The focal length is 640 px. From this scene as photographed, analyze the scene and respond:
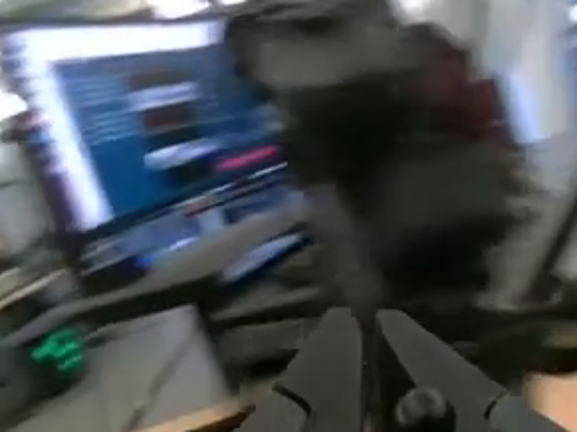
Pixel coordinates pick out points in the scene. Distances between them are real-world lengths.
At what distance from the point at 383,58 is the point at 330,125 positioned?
36 mm

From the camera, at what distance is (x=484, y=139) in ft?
0.82

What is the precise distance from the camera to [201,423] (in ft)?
2.52

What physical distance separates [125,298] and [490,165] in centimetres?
106.2

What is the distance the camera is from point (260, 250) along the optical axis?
4.176ft

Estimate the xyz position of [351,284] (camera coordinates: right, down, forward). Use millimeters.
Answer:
(27, 29, 272)

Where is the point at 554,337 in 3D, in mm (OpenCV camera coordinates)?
(112, 52, 267)

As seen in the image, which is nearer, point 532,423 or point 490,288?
point 532,423

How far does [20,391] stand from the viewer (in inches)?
170.65

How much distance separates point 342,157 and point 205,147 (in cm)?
122.8

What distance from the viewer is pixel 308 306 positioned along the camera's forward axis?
990 mm

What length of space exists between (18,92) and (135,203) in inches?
11.60

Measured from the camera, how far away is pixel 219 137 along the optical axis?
4.998ft

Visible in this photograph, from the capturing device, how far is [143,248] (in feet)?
4.39

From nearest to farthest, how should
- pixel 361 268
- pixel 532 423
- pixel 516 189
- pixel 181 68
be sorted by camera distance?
pixel 532 423 < pixel 516 189 < pixel 361 268 < pixel 181 68

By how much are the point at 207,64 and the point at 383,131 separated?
1341 mm

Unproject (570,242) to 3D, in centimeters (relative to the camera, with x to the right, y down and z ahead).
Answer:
(29.3, 2.8, 65.6)

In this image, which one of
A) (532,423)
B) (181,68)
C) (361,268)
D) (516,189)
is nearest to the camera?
(532,423)

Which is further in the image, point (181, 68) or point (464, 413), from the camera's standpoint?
point (181, 68)

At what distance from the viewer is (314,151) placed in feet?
0.92

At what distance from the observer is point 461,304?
258 millimetres

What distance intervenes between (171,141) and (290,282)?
0.48m

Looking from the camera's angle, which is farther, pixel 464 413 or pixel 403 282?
pixel 403 282
